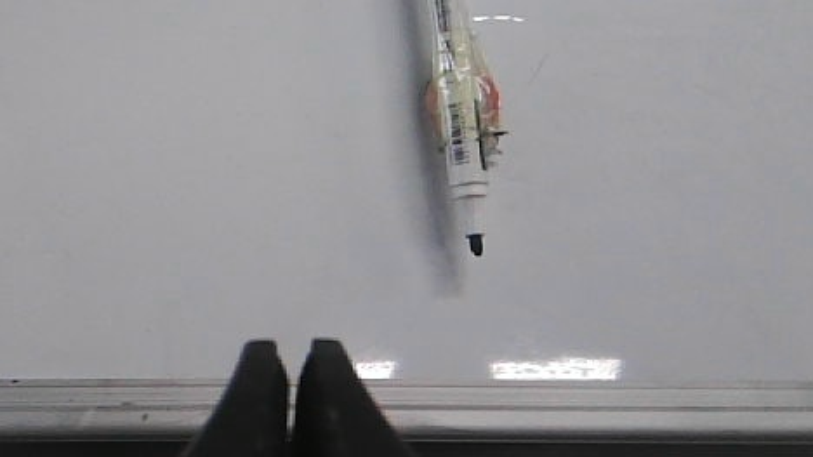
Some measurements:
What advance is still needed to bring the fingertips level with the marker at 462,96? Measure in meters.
0.213

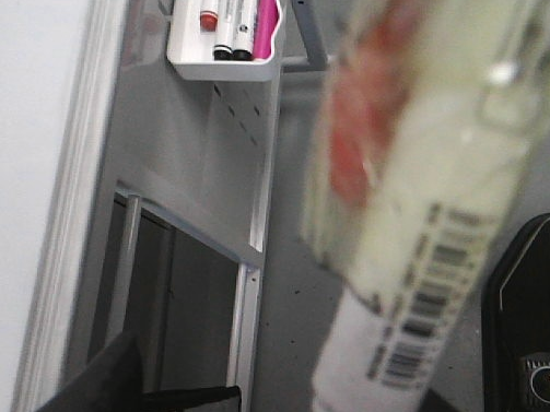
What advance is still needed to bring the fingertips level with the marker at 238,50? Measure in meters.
0.331

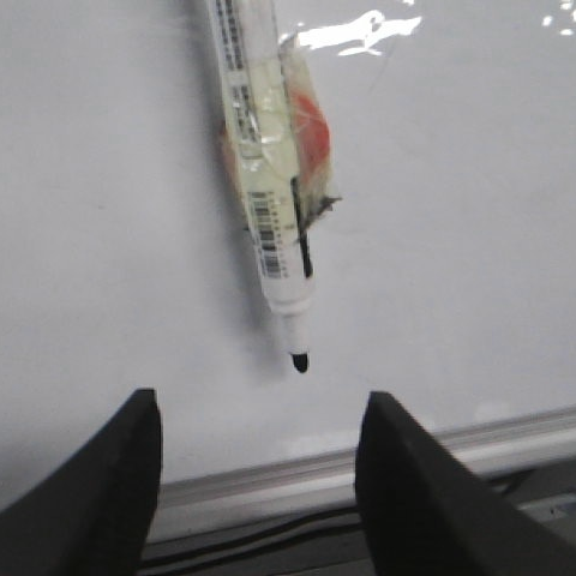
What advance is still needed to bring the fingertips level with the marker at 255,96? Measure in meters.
0.049

